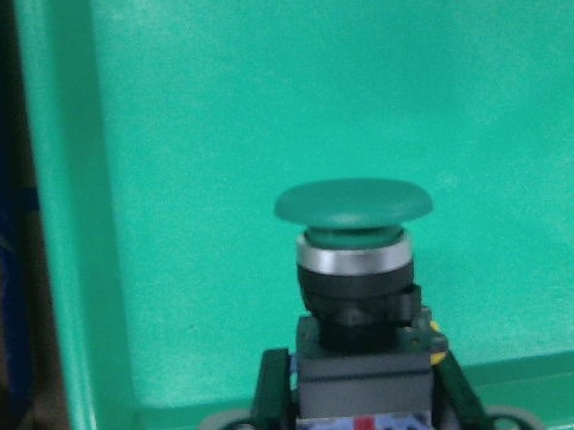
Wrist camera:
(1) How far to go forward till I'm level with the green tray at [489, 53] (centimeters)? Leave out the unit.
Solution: 8.8
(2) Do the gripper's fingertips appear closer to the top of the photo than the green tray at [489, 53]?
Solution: nope
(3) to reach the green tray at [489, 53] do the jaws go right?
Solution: yep
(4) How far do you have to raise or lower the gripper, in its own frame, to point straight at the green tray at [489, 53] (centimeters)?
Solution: up 10.4
